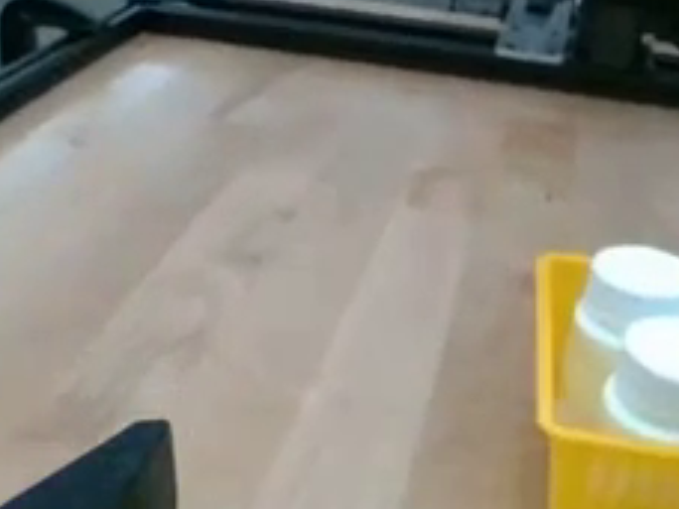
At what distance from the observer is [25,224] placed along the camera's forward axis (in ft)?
1.600

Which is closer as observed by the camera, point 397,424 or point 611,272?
point 611,272

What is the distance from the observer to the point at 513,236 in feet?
1.671

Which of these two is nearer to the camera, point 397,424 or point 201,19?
point 397,424

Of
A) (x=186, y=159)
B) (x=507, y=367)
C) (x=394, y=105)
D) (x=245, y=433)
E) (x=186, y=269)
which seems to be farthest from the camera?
(x=394, y=105)

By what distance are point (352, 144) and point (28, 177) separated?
0.195 meters

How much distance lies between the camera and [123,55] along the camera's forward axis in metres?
0.725

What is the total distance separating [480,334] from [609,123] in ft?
0.971

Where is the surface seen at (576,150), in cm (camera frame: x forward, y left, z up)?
(61.8, -15.1, 6.7)

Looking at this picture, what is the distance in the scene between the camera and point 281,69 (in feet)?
2.363

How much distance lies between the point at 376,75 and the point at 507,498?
0.442 metres

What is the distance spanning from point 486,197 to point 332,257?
0.392 ft

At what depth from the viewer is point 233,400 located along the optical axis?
0.376 m

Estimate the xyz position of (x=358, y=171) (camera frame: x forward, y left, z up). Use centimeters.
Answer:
(56.9, -1.1, 4.9)

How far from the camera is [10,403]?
36.5 centimetres

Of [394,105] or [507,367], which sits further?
[394,105]

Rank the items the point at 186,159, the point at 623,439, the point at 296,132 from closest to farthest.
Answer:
the point at 623,439 → the point at 186,159 → the point at 296,132

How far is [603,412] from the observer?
0.303 metres

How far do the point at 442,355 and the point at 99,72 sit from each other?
0.390 meters

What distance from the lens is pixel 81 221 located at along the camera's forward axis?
495mm

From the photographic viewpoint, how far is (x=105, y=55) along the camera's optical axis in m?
0.720

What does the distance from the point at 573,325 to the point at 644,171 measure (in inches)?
11.14

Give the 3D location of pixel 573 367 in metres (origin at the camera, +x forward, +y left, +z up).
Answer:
(0.331, -0.080, -0.039)
